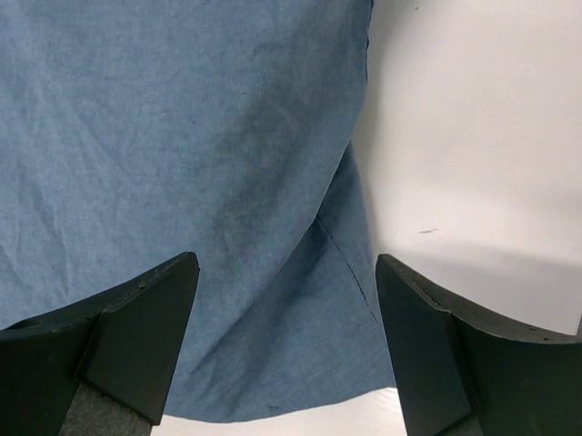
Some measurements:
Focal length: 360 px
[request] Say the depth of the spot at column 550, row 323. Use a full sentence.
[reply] Seen from the camera, the spot at column 550, row 323 lies at a depth of 254 mm.
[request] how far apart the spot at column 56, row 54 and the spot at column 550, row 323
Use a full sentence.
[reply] A straight line from the spot at column 56, row 54 to the spot at column 550, row 323 would be 403 mm long.
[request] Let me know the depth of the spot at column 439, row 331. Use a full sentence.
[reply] The spot at column 439, row 331 is at a depth of 83 mm.
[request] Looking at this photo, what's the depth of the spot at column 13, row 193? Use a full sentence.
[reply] The z-distance from the camera to the spot at column 13, row 193 is 275 mm.
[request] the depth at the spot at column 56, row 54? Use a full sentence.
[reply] In camera coordinates, the spot at column 56, row 54 has a depth of 251 mm.
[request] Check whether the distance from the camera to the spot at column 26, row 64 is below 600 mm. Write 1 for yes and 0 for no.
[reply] 1
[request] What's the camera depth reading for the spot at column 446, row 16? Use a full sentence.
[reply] The spot at column 446, row 16 has a depth from the camera of 267 mm.
